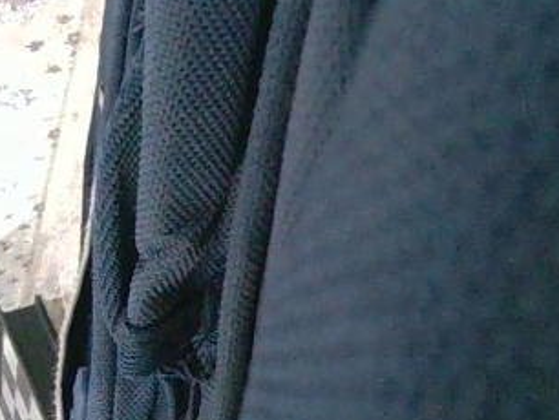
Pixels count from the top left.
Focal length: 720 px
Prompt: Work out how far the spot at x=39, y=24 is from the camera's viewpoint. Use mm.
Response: I'd estimate 527 millimeters.

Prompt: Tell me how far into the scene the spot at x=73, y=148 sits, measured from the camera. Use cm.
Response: The camera is 57 centimeters from the spot at x=73, y=148.

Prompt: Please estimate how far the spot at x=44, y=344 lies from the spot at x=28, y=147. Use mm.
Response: ~201 millimeters

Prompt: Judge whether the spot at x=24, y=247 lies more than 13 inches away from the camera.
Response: yes

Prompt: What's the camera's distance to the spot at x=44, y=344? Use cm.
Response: The spot at x=44, y=344 sits about 71 centimeters away.

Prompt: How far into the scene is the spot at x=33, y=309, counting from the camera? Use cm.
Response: It's 73 centimeters away.

